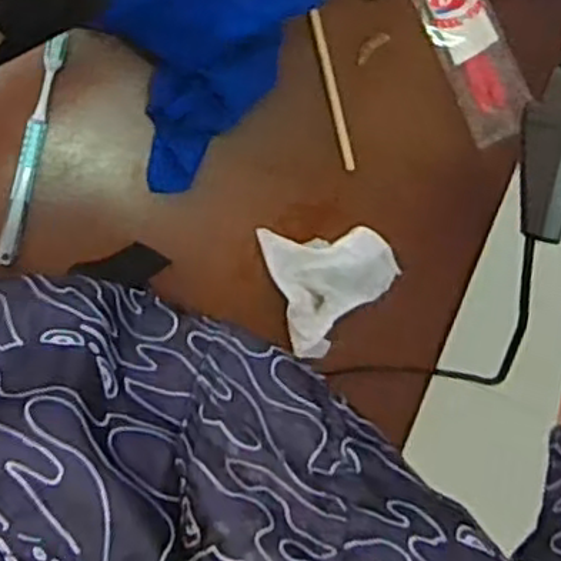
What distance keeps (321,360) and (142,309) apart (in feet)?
1.221

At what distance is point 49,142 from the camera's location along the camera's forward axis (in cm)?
63.3

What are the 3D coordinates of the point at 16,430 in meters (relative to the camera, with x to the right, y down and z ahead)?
(-0.074, 0.042, 0.237)

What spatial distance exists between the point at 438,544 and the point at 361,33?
0.486 metres

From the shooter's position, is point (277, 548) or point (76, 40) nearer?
point (277, 548)

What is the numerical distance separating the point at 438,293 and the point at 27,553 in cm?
55.4

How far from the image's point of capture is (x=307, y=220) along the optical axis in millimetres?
694

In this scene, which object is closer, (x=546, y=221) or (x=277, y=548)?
(x=277, y=548)

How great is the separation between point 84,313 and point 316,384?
0.312 ft

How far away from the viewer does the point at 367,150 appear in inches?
27.28

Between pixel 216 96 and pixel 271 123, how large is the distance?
9.5 centimetres

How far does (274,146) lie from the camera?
67.7 cm

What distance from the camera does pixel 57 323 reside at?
287 mm

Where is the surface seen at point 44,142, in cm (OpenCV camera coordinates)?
(-18.3, -10.6, 63.2)

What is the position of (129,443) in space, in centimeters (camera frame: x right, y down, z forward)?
(-4.7, 4.9, 26.3)

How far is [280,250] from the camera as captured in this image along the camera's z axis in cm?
67.5

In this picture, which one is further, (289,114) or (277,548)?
(289,114)

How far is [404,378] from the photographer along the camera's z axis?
0.735 metres

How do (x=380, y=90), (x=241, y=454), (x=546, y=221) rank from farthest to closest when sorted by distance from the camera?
(x=380, y=90) → (x=546, y=221) → (x=241, y=454)

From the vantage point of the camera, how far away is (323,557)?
0.863 feet

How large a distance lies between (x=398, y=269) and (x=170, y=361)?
1.373 feet

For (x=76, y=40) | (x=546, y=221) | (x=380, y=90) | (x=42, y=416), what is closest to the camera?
(x=42, y=416)

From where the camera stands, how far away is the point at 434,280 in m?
0.730
